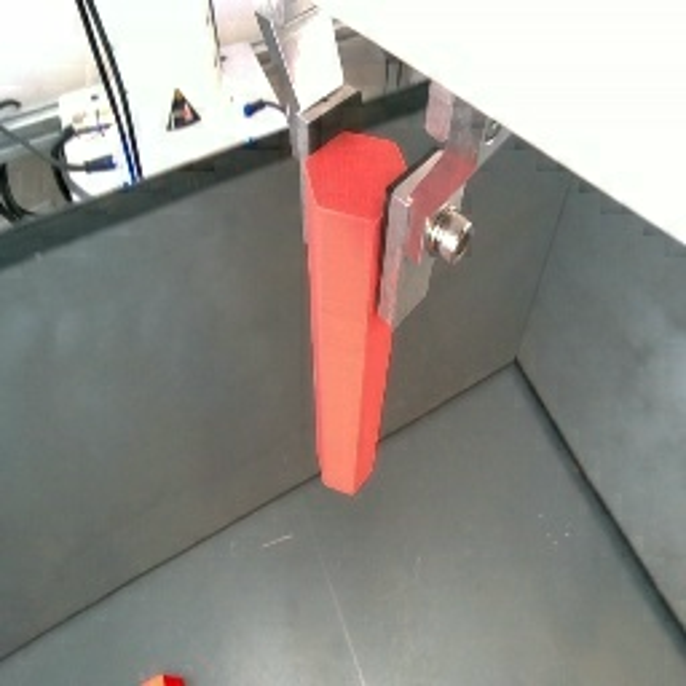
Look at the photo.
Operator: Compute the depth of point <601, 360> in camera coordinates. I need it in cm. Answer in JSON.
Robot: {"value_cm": 39.3}
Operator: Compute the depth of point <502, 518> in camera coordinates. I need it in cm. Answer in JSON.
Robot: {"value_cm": 38.3}
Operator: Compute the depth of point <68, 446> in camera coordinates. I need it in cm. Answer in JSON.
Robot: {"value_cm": 31.5}
